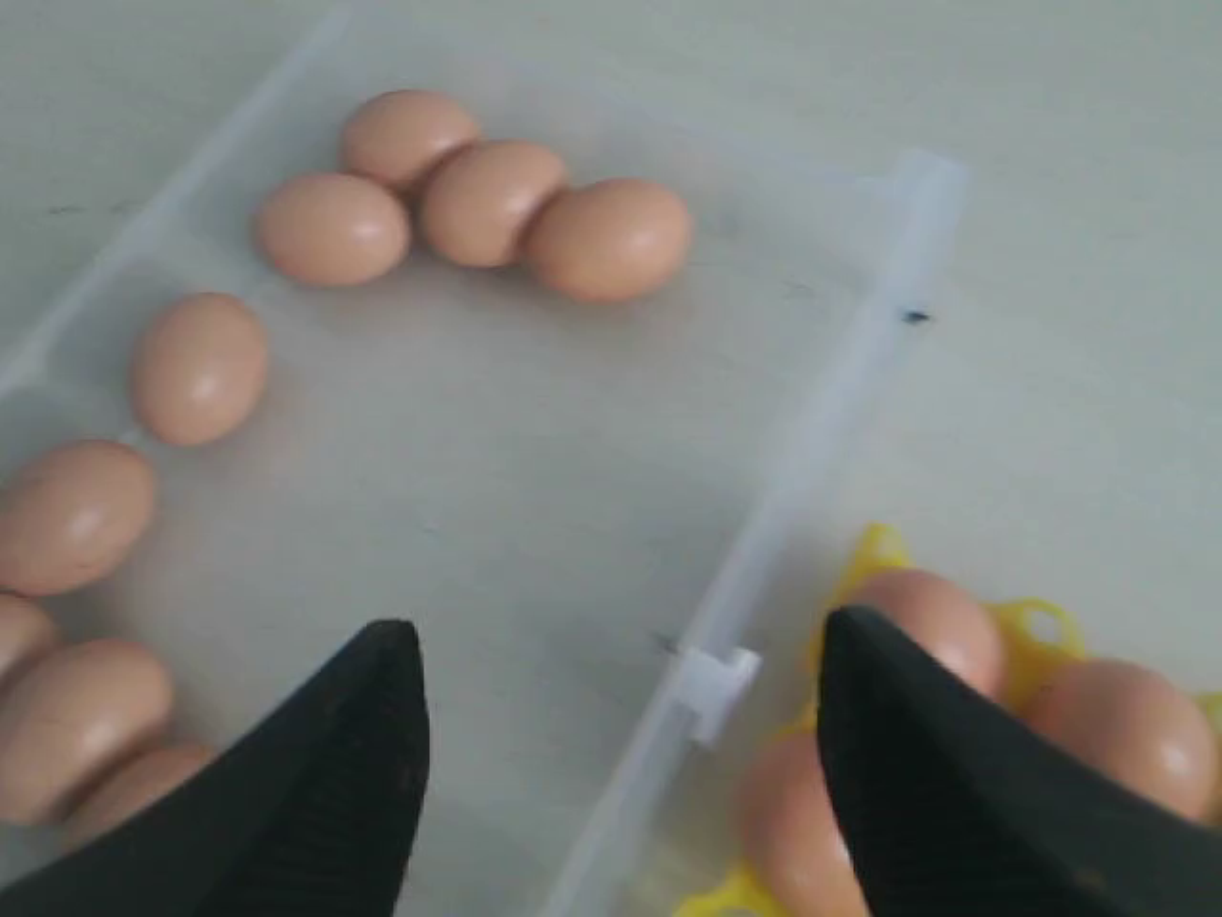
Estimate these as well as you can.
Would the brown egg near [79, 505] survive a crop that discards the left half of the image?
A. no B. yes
A.
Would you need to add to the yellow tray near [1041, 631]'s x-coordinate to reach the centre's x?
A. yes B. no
B.
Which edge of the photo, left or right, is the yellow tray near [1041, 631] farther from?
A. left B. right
A.
